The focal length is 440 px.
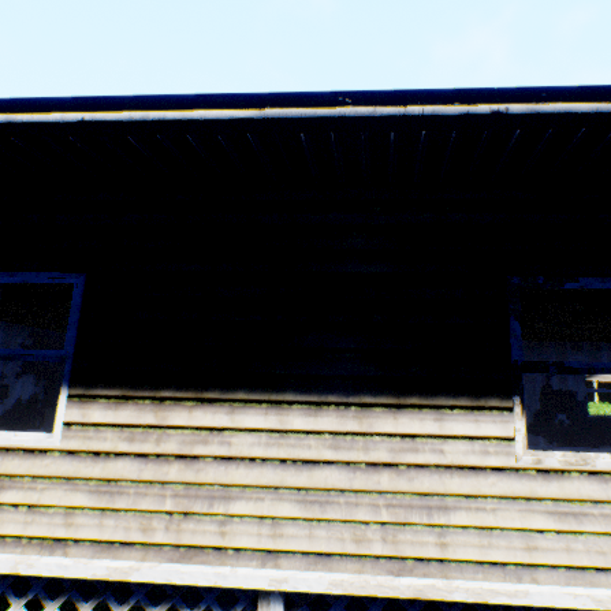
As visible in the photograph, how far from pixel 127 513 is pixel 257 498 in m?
1.13

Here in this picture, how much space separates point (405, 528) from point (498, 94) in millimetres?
3330

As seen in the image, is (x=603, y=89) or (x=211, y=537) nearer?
(x=603, y=89)

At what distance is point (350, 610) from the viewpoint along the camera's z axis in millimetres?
3571

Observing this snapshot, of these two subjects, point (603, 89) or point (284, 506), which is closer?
point (603, 89)

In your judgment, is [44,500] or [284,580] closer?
[284,580]

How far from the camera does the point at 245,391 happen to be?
3.97 metres

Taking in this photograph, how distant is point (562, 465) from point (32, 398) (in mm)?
15398

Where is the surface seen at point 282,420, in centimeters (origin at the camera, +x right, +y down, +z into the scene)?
(-18, 100, 387)

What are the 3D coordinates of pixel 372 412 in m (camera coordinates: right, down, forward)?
(0.59, 0.92, 3.75)

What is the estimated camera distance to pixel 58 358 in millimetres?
4384

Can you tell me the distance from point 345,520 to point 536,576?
5.10 feet

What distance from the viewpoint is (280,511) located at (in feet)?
12.2

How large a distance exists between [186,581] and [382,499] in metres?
1.69

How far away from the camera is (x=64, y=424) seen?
4200 mm

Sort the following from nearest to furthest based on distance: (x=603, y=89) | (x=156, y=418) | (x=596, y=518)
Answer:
(x=603, y=89) < (x=596, y=518) < (x=156, y=418)

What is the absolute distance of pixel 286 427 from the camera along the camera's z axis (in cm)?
385

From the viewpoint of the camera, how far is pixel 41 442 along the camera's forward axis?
13.7 feet

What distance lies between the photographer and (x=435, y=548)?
345cm

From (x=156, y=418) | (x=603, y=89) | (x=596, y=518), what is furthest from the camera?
(x=156, y=418)

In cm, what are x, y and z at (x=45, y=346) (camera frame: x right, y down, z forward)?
(-825, 132, 1507)

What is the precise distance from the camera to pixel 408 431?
3.66 m

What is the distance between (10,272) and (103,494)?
7.63 feet
